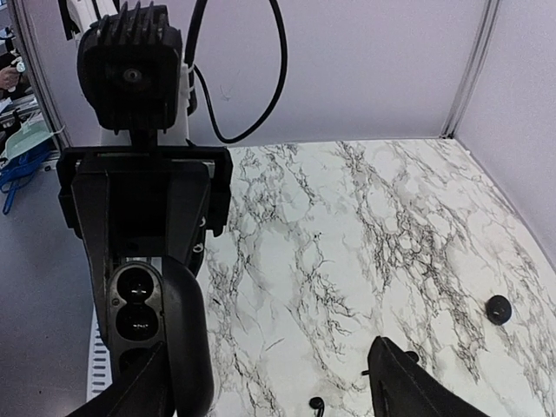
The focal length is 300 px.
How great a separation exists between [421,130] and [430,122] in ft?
0.120

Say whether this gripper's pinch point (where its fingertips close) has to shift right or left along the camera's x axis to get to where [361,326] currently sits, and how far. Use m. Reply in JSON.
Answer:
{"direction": "right", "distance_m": 0.120}

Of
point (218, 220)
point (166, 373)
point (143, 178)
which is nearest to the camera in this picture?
point (166, 373)

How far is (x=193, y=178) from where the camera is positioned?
5.63 inches

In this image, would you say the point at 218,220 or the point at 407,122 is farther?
the point at 407,122

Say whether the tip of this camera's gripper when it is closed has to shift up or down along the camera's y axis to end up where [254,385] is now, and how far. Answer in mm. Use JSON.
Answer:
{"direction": "down", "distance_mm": 160}

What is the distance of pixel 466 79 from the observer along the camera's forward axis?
63.6 cm

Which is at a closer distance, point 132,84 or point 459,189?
point 132,84

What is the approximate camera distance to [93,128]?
0.587 m

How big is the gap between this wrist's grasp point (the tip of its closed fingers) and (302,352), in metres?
0.283

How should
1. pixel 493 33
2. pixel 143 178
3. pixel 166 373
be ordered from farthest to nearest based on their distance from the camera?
pixel 493 33
pixel 143 178
pixel 166 373

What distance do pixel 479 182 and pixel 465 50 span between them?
348 millimetres

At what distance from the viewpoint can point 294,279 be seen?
415 millimetres

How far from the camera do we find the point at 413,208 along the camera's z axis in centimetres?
51.6

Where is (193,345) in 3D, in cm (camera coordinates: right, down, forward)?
(-2.5, 4.5, 8.7)

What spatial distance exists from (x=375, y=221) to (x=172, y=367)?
0.463 metres

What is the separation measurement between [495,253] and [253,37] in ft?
2.042

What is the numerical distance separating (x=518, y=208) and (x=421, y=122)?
35.3cm

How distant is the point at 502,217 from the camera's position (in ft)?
1.669

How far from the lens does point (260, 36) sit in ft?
1.727

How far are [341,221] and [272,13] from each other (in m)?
0.413

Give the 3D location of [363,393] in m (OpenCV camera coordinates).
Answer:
(0.112, 0.227, 0.302)

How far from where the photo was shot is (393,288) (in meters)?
0.404

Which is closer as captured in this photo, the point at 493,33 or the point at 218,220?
the point at 218,220

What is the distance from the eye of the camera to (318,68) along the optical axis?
0.593m

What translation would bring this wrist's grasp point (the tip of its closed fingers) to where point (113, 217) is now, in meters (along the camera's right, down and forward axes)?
(-0.075, -0.047, 0.033)

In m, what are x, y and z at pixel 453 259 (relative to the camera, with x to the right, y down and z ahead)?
(0.309, 0.090, 0.439)
